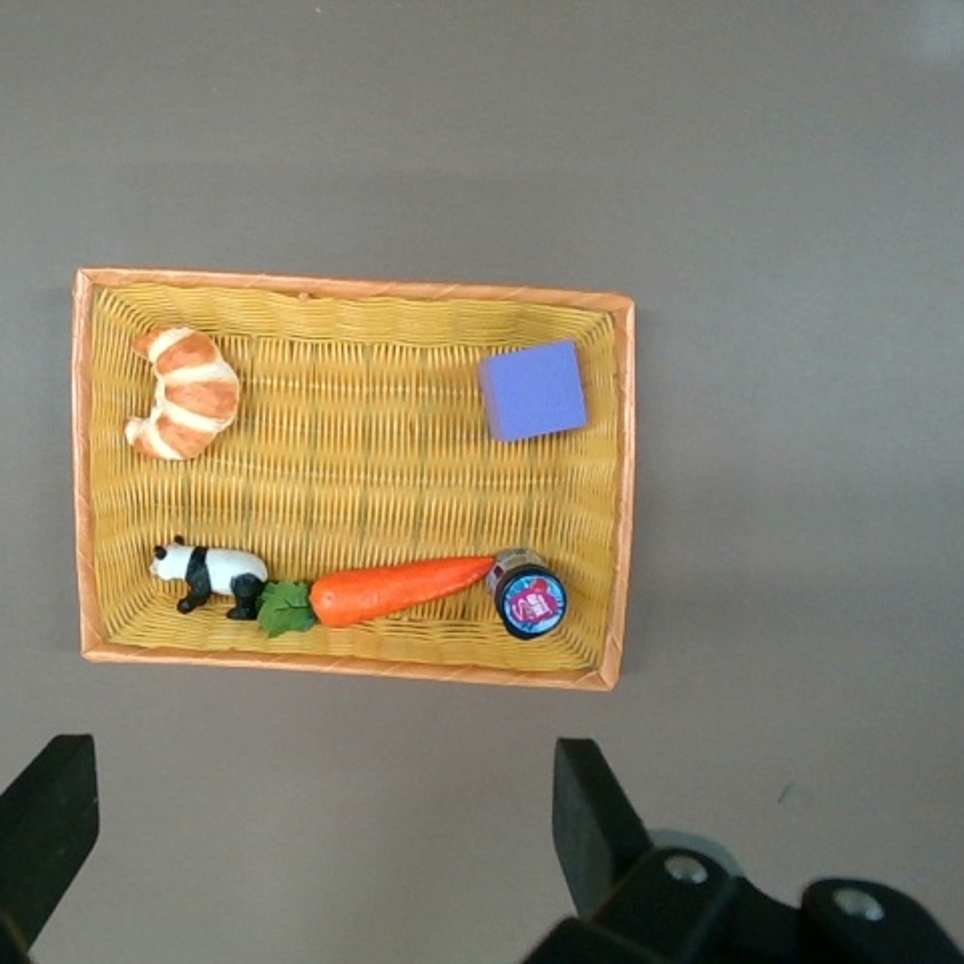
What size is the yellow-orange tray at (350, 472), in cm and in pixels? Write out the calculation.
True size ≈ 40.0 cm
Opposite edges: (75, 465), (633, 492)
Apparent size = √((633 - 75)² + (492 - 465)²) = 559 px
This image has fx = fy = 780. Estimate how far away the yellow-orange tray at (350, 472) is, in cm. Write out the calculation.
Depth = focal length × true size / apparent size = 780 × 40.0 / 559 = 55.8 cm
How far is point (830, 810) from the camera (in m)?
0.633
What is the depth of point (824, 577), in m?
0.617
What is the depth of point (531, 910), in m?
0.648
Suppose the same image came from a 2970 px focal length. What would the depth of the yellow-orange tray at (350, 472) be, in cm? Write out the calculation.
Depth = focal length × true size / apparent size = 2970 × 40.0 / 559 = 212.5 cm
